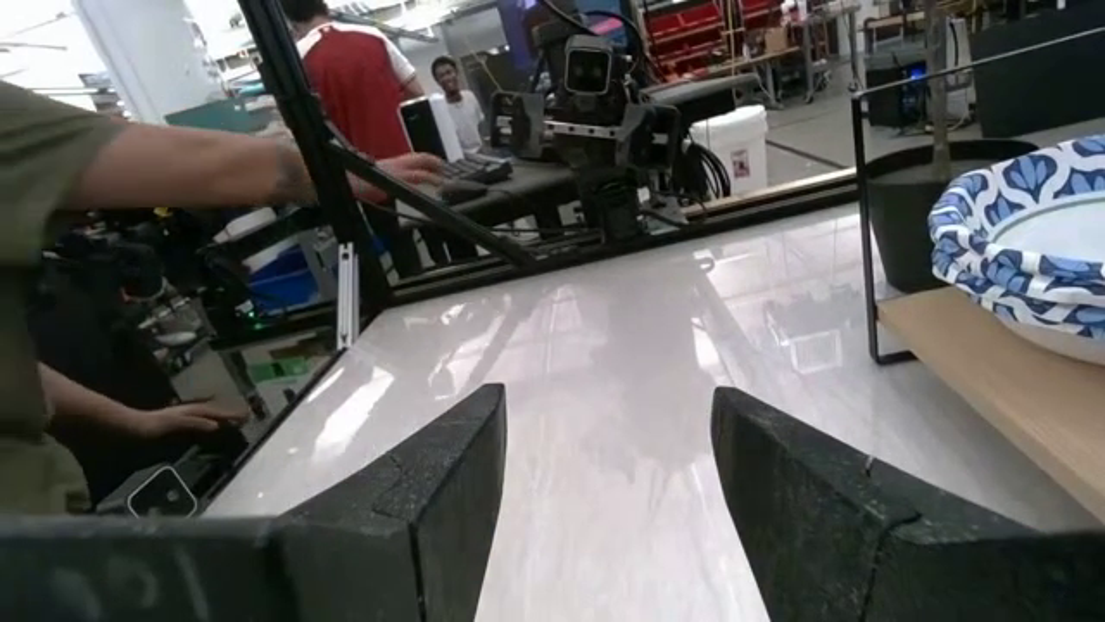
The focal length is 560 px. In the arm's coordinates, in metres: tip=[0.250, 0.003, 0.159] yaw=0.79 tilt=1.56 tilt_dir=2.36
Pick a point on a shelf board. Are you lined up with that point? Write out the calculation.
Shelf board: at (1029, 387)
Spot straight below the gripper: below the picture
Gap right in the picture ≈ 0.202 m
Gap up in the picture ≈ 0.151 m
Picture right, in the arm's axes = (cos(yaw), sin(yaw)) = (cos(0.79), sin(0.79)) = (0.704, 0.710)
Picture up, in the arm's axes = (-sin(yaw), cos(yaw)) = (-0.710, 0.704)
Move = gap right · picture right + gap up · picture up = 0.202 · (0.704, 0.710) + 0.151 · (-0.710, 0.704) = (0.035, 0.250) m
New position = tip + move = (0.250, 0.003) + (0.035, 0.250) = (0.285, 0.253) m
Length of the move = √(0.035² + 0.250²) = 0.252 m
Lined up (within 0.02 m)? 0.252 ≥ 0.02, so no
